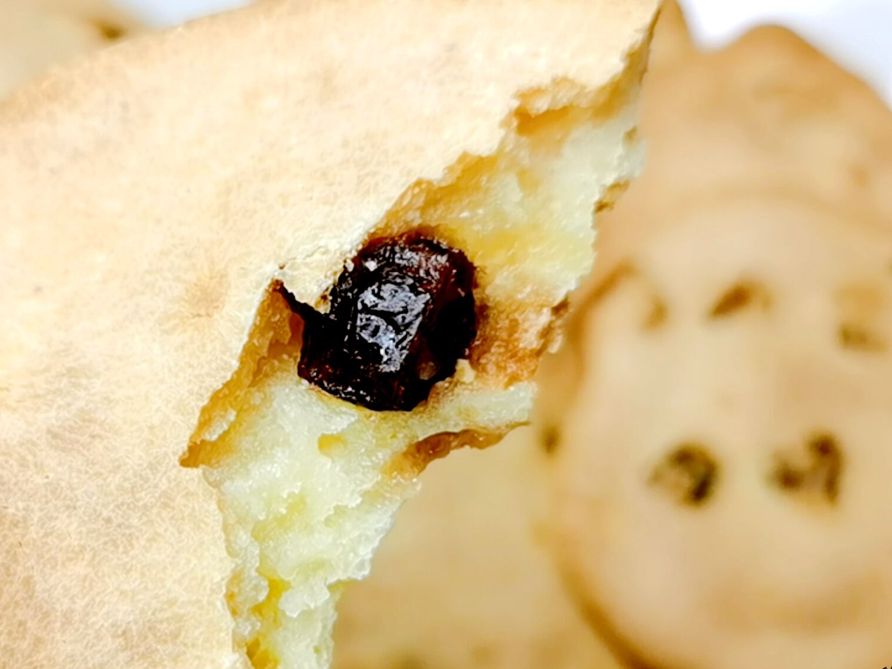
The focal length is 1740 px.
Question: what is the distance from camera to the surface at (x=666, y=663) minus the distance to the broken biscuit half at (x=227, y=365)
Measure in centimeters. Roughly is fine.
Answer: ~5 centimetres

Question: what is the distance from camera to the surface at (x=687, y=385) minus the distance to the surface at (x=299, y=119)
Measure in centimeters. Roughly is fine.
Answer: ~5 centimetres

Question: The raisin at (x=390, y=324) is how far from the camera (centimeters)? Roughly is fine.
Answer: ~11 centimetres

